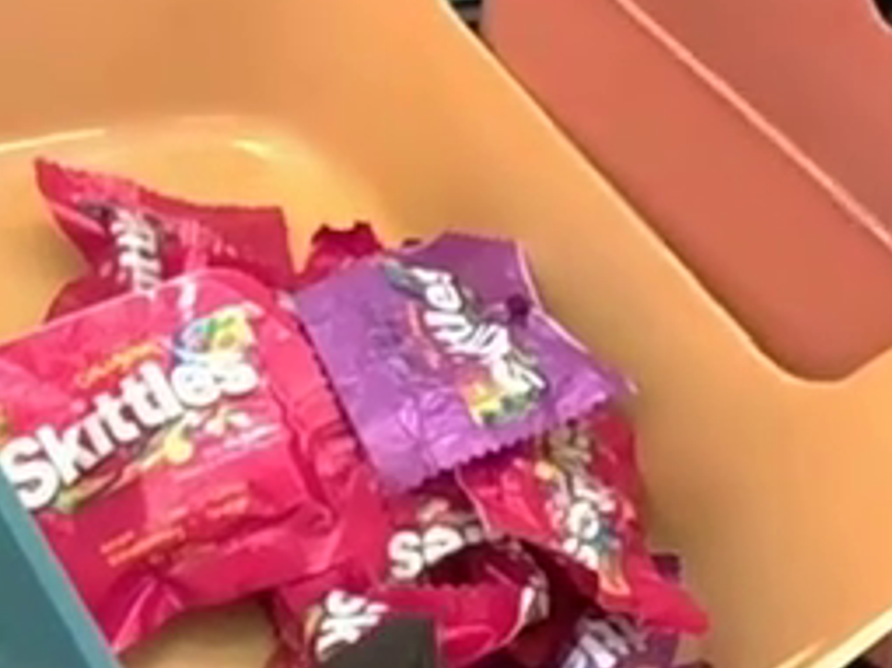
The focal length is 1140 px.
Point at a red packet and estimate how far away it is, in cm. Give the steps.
Location: (159, 417)
Endpoints: (110, 302), (233, 599)
Apparent size = √((233 − 110)² + (599 − 302)²) = 321 px
Physical size ≈ 7.3 cm
Depth = focal length × physical size ÷ apparent size = 1140 × 7.3 ÷ 321 = 25.9 cm
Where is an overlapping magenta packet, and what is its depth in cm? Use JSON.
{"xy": [463, 375], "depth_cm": 25.9}
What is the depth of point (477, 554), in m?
0.248
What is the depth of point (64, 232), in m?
0.297
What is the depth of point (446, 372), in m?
0.259
